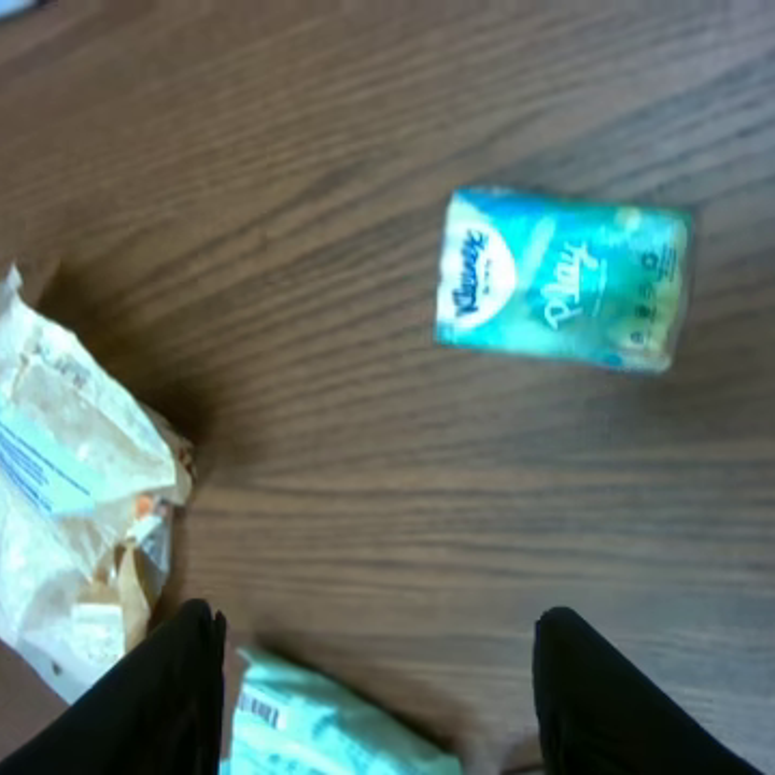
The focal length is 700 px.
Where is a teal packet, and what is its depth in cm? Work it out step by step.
Location: (562, 268)
Endpoints: (439, 265), (687, 295)
Size in the image = √((687 − 439)² + (295 − 265)²) = 250 px
Actual size ≈ 7.7 cm
Distance from the camera = focal length × actual size ÷ size in the image = 700 × 7.7 ÷ 250 = 21.6 cm
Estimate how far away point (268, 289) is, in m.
0.29
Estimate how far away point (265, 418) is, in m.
0.30
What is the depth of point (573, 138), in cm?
23.1
